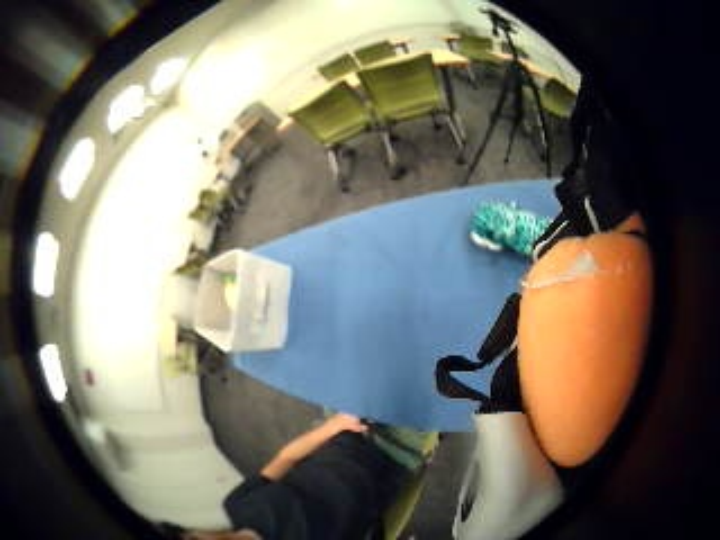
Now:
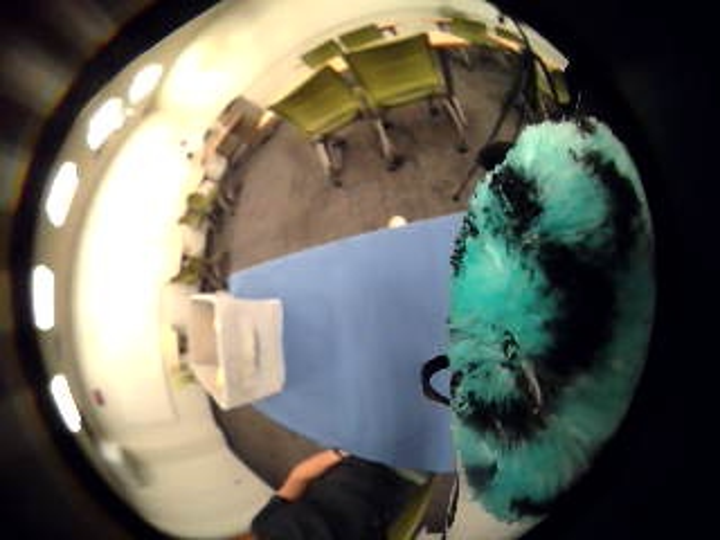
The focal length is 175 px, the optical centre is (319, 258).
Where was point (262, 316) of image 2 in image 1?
[274, 274]
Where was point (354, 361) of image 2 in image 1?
[357, 300]
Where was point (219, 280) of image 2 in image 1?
hidden
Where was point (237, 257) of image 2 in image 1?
hidden
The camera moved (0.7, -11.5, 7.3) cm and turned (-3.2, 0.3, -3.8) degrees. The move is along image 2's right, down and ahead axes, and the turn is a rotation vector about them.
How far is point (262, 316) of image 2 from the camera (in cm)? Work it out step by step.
Same point in image 1: (274, 274)
Lens distortion: small
Without the rotation = (274, 274) rotated by (3.2, -0.3, 3.8) degrees = (273, 261)
Shift in y = 261 - 316 = -55 px
Pixels from centre = 261 - 258 = 3 px
Depth = (focal length · move down - pixels from centre · move ahead) / shift = (175 · (-11.5) - 3 · 7.3) / (-55) = (-2012.5 - 21.9) / (-55) = -2034.4 / (-55) = 37.0 cm
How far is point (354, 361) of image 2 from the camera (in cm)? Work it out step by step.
Same point in image 1: (357, 300)
Lens distortion: too large to triangulate
Depth by eye ≈ 28.8 cm
